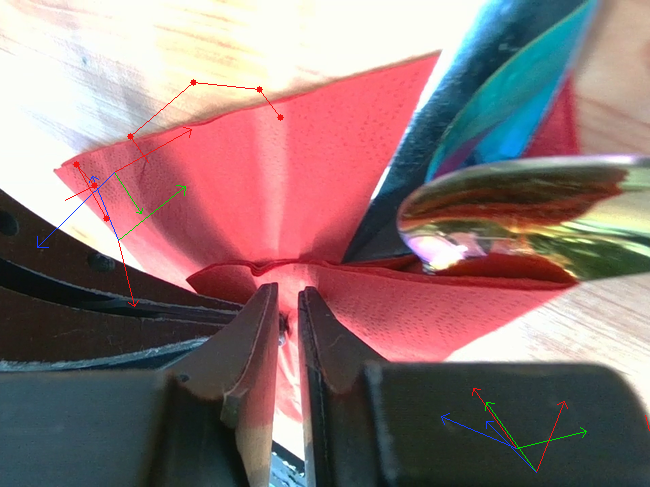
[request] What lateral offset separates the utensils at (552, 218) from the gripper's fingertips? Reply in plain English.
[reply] 5.2 centimeters to the right, roughly.
